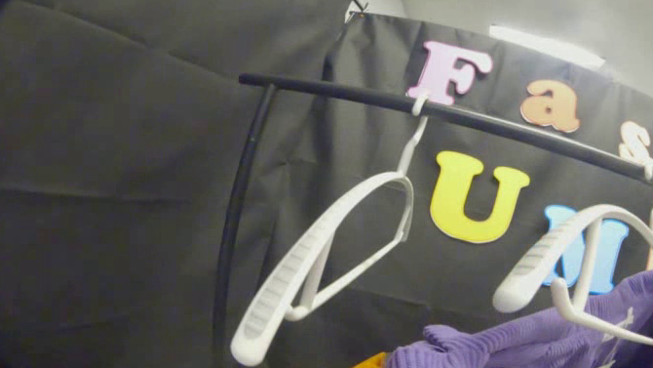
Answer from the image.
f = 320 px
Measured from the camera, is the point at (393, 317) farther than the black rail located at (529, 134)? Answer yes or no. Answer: Yes
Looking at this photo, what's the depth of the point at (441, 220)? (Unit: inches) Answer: The depth of the point at (441, 220) is 36.1 inches.
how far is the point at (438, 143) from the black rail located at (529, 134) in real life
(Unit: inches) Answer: Between the black rail located at (529, 134) and the point at (438, 143), the distance is 29.8 inches.
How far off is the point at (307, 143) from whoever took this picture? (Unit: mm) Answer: In this image, the depth of the point at (307, 143) is roughly 1054 millimetres.
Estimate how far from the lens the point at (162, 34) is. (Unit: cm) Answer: The estimated depth of the point at (162, 34) from the camera is 59.9 centimetres.
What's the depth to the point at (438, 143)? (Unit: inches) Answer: The distance from the camera to the point at (438, 143) is 38.7 inches.
